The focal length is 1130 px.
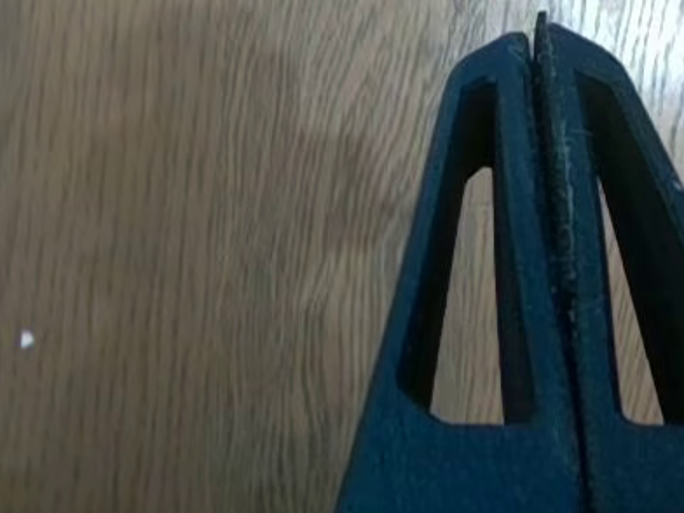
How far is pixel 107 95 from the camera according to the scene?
1.887 ft

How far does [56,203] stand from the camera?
1.929 feet

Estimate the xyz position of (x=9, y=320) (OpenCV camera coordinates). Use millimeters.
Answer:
(-171, 31, 601)

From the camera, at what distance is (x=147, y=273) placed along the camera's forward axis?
0.589m

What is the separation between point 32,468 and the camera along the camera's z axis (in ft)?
2.014

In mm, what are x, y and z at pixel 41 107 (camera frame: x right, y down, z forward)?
(-154, -78, 580)

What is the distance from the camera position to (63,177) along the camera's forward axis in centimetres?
58.5

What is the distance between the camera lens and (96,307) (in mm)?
595

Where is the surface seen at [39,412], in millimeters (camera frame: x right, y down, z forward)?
(-156, 78, 608)

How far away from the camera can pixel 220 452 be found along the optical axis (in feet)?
1.975

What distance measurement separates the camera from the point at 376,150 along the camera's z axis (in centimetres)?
56.7

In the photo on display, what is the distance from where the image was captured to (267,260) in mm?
582
